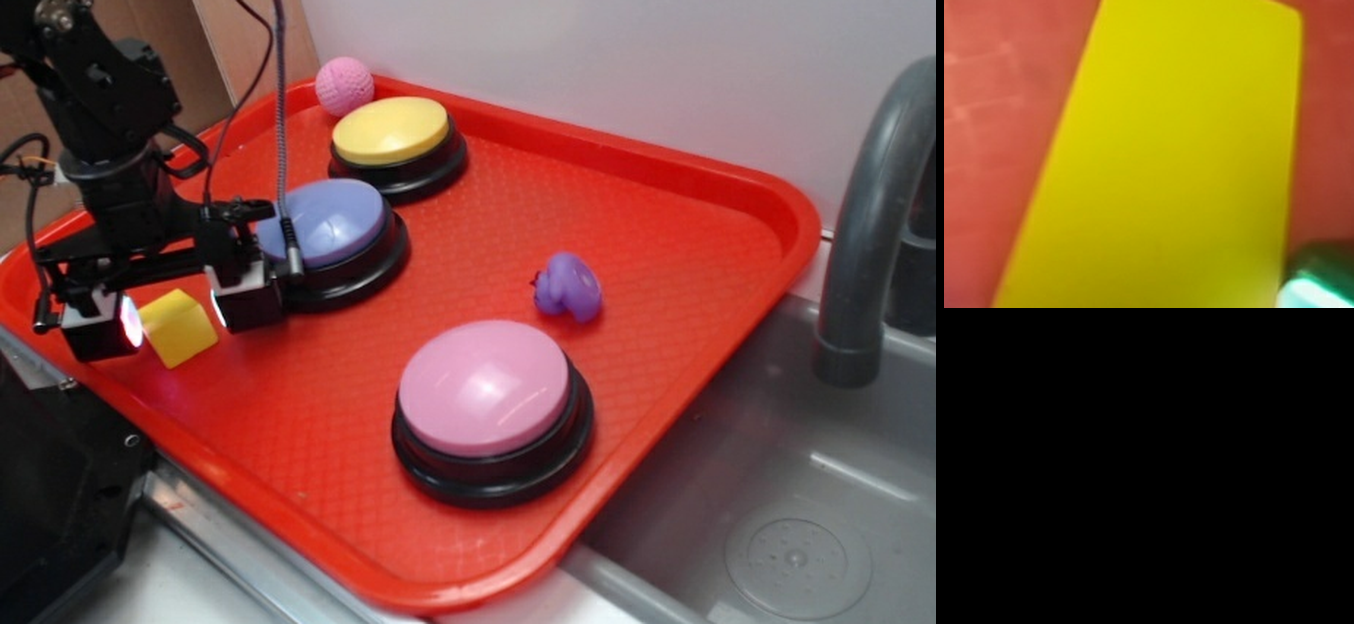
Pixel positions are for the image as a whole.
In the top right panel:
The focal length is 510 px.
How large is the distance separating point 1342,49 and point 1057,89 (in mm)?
46

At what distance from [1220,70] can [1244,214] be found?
0.86 inches

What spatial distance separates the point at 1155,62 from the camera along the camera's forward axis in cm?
7.4

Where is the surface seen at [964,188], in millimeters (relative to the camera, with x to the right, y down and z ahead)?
(-26, 5, 70)

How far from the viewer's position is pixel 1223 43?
0.253 feet

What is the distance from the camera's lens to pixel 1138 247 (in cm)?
6.5

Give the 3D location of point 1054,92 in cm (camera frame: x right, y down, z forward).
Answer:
(-1.4, -0.9, 7.3)

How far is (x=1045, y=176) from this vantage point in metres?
0.069

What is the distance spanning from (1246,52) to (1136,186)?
2.8 cm

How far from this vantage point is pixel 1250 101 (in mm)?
76

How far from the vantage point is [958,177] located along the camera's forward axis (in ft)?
0.229

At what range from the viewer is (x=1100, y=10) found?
0.074m

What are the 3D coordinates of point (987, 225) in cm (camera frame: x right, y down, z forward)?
(-2.3, 1.0, 7.1)

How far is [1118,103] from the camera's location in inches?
2.83

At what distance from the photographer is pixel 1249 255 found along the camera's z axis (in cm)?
6.8

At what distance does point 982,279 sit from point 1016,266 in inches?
0.44
